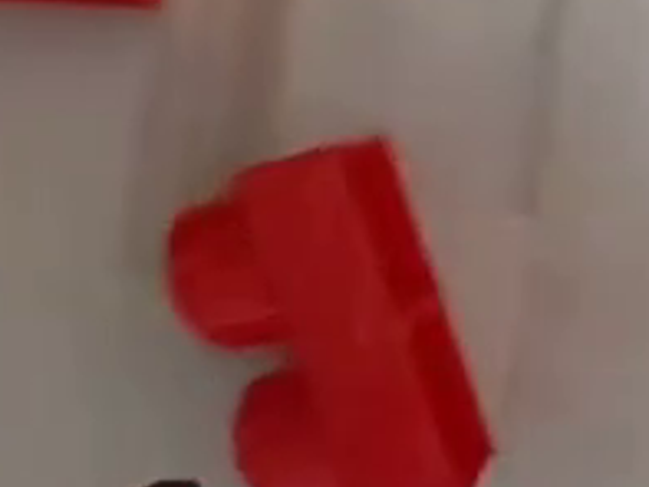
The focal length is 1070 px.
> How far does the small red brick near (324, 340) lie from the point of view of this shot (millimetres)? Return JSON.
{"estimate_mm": 170}
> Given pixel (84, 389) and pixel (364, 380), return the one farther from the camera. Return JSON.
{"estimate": "pixel (84, 389)"}
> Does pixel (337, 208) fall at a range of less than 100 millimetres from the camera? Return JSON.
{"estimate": false}
